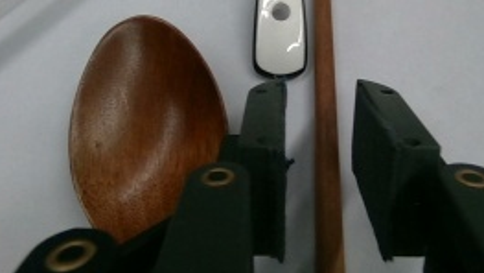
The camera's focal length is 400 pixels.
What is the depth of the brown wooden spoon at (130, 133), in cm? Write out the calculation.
Real size ≈ 4.9 cm
Edges: (79, 199), (195, 52)
Apparent size = √((195 - 79)² + (199 - 52)²) = 187 px
Distance from the camera = focal length × real size / apparent size = 400 × 4.9 / 187 = 10.5 cm
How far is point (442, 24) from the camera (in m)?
0.143
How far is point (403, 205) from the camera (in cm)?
7.2
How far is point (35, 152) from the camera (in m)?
0.116
